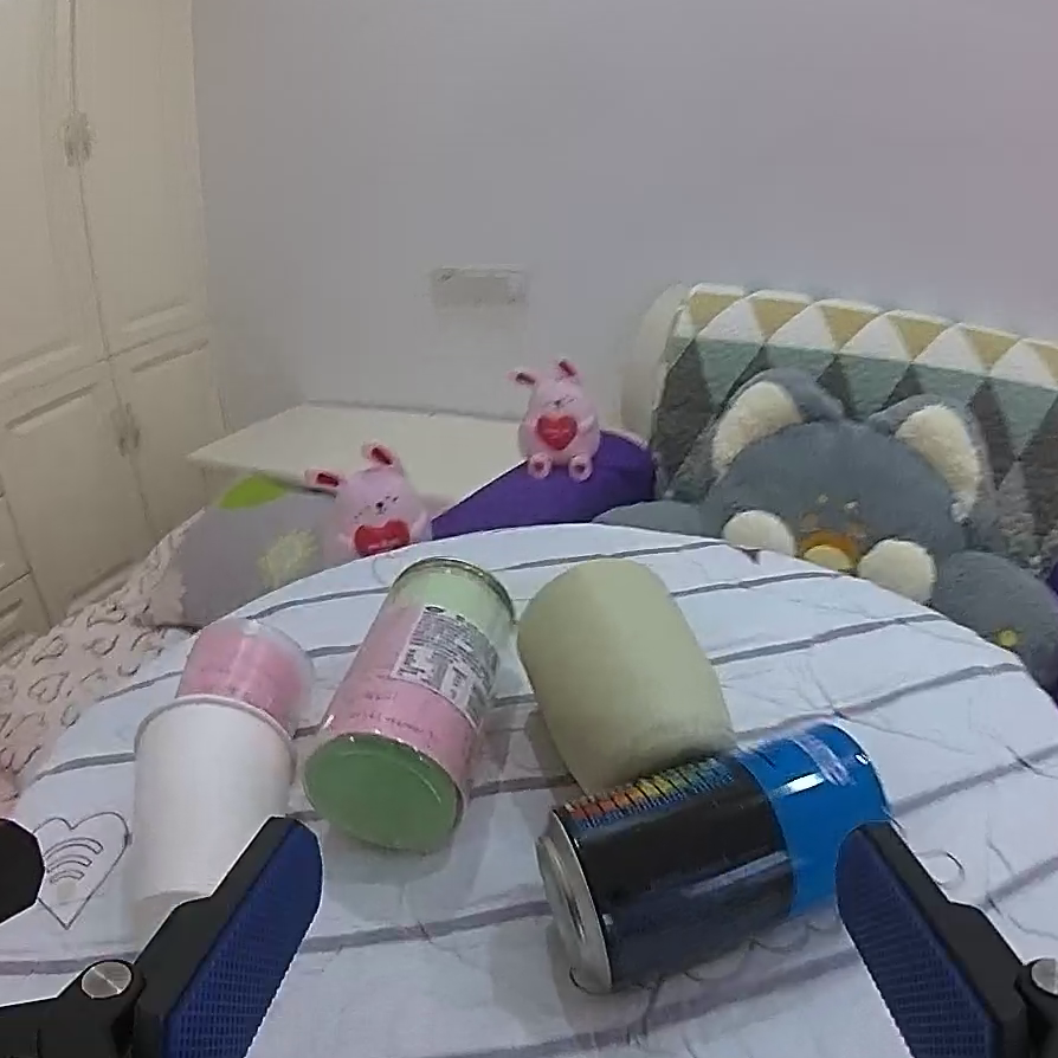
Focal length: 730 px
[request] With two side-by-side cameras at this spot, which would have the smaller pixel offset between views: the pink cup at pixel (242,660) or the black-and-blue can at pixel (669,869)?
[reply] the pink cup
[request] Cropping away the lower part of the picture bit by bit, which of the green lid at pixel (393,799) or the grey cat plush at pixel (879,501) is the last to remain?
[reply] the grey cat plush
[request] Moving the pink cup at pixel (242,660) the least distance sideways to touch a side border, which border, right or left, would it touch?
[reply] left
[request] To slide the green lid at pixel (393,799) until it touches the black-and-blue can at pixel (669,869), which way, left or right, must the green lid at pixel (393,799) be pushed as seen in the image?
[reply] right
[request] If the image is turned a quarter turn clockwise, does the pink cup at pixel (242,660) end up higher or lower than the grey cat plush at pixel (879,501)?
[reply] higher
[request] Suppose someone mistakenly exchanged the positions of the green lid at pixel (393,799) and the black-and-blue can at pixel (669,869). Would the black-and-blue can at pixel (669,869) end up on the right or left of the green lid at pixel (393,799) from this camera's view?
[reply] left
